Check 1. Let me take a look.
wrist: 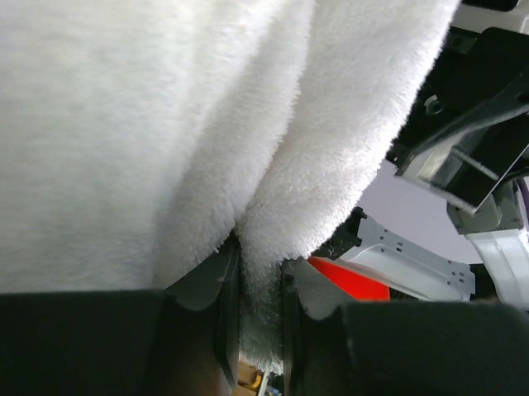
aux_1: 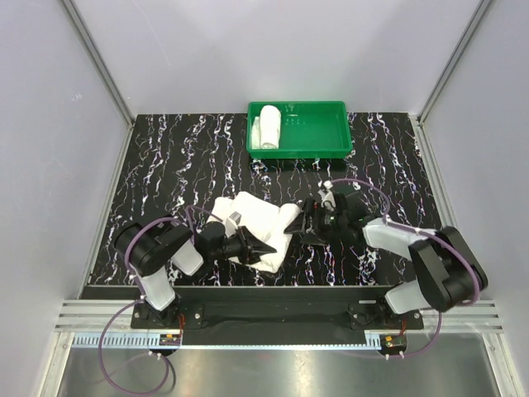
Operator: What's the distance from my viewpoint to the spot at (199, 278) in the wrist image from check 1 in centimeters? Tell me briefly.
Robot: 9.0 cm, roughly.
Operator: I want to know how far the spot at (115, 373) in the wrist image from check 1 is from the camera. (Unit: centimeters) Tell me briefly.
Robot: Close to 3.1 cm.
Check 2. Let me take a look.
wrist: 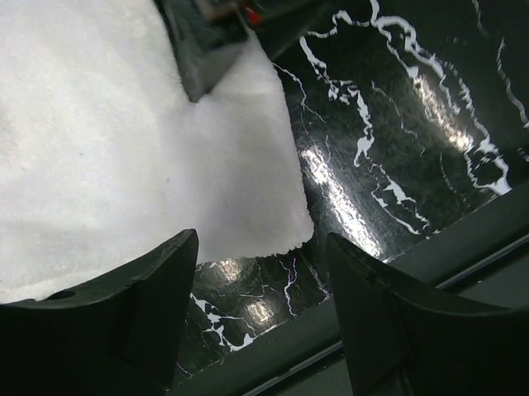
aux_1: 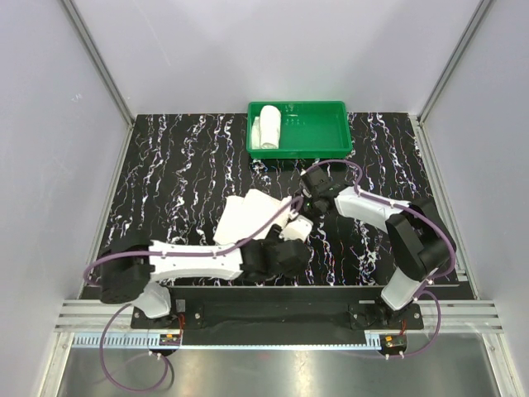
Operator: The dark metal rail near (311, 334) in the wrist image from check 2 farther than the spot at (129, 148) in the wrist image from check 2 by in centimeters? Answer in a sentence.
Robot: The dark metal rail near (311, 334) in the wrist image from check 2 is 3.4 cm farther back.
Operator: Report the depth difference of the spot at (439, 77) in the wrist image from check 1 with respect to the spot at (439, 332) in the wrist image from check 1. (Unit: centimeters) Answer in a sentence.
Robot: The spot at (439, 77) in the wrist image from check 1 sits 19.0 cm further back.
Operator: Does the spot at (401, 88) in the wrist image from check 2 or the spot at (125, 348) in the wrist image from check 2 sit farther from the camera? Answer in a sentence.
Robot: The spot at (401, 88) in the wrist image from check 2 is further away.
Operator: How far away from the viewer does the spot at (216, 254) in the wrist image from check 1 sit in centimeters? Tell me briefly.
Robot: Maybe 11.2 cm.
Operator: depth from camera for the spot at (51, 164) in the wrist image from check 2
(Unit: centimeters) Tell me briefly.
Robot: About 21.3 cm from the camera.
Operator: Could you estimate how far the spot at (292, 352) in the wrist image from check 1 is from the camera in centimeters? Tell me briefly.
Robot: Close to 7.6 cm.
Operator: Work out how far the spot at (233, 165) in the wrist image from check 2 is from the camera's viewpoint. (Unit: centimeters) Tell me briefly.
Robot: About 17.5 cm from the camera.
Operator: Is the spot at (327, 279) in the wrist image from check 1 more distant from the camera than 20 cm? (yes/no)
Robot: No.
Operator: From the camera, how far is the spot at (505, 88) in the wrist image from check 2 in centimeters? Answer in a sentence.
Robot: The camera is 20.9 cm from the spot at (505, 88) in the wrist image from check 2.
